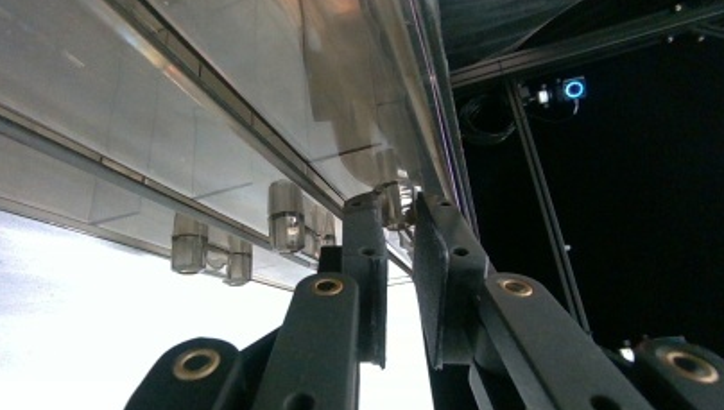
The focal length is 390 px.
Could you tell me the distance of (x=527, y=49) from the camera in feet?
4.515

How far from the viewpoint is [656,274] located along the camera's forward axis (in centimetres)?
113.1

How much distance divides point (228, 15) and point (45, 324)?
102 mm

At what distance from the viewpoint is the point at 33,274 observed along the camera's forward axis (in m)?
0.100

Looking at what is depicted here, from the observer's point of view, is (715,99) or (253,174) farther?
(715,99)

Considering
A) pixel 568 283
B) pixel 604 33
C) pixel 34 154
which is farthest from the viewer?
pixel 604 33

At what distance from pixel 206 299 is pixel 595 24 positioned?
1562 mm

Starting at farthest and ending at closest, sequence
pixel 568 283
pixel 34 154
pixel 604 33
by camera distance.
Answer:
pixel 604 33 > pixel 568 283 > pixel 34 154

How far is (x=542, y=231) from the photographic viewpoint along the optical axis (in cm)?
125.5

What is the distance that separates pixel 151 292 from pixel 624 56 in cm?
169.4

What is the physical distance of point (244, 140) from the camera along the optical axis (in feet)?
0.215

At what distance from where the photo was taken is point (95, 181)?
7.4 cm

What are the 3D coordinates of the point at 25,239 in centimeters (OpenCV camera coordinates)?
(-8.7, 0.9, 10.0)

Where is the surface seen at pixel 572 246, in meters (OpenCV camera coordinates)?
(0.658, 0.129, 1.211)

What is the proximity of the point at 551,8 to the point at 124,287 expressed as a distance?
1606mm

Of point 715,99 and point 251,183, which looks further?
point 715,99

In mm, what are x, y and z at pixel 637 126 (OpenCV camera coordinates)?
(913, -262, 1280)

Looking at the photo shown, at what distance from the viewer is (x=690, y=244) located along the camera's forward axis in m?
1.134

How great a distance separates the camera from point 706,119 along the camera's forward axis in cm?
122.6

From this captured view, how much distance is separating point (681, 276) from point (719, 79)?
67.3 cm

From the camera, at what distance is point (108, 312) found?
0.118 metres

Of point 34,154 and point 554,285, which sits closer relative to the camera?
point 34,154

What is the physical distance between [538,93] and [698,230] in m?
0.644
